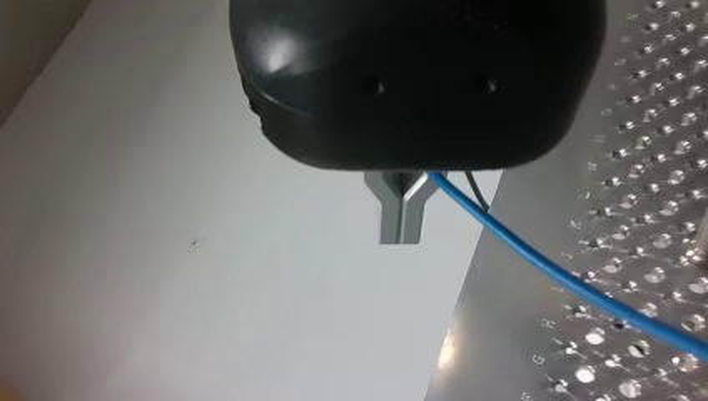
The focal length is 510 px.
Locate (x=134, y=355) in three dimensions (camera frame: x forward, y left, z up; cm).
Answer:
(124.0, 54.8, -33.8)

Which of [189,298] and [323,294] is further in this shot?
[189,298]

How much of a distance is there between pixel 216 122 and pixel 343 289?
27.83 inches

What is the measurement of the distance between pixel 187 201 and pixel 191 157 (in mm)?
151

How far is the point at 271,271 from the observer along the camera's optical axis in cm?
121.2

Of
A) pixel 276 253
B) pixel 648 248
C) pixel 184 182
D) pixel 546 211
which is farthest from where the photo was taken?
pixel 184 182

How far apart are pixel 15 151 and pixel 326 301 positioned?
1.42m

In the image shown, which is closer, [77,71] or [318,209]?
[318,209]

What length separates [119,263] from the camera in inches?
54.90

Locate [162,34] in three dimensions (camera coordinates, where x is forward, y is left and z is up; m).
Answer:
(1.826, 0.706, 0.652)

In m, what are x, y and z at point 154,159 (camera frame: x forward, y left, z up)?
(1.544, 0.623, 0.172)

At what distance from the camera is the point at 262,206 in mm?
1308

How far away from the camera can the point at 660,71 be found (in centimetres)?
31.5

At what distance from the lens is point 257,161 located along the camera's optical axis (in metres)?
1.38

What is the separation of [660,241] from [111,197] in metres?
1.56

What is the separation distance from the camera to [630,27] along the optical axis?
0.34 meters

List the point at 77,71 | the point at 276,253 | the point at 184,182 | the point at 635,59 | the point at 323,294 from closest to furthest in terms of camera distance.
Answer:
the point at 635,59 < the point at 323,294 < the point at 276,253 < the point at 184,182 < the point at 77,71

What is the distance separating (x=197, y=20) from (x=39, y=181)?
762mm

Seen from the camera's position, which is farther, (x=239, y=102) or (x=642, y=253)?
(x=239, y=102)

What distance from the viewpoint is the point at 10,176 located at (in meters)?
1.77

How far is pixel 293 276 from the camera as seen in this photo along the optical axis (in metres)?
1.19

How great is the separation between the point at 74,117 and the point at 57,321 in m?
0.78

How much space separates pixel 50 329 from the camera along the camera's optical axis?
1.37m
